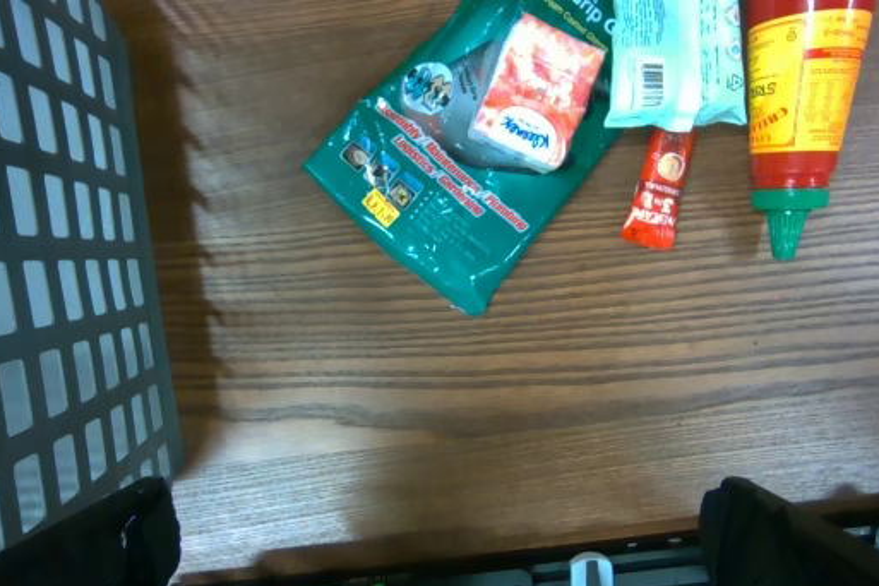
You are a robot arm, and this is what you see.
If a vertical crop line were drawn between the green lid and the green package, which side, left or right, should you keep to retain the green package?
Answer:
left
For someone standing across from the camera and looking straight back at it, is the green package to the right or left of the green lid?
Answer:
right
